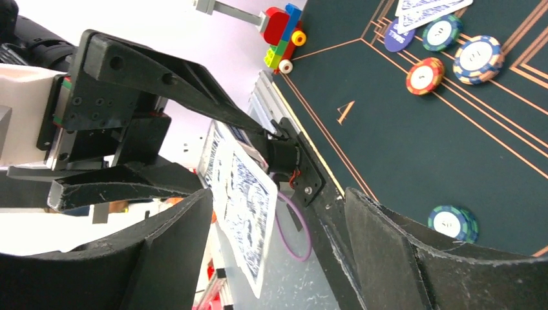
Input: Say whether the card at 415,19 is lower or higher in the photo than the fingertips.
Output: Higher
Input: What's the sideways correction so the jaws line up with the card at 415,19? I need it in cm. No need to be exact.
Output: 18 centimeters right
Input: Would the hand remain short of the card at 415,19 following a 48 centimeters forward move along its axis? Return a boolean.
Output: False
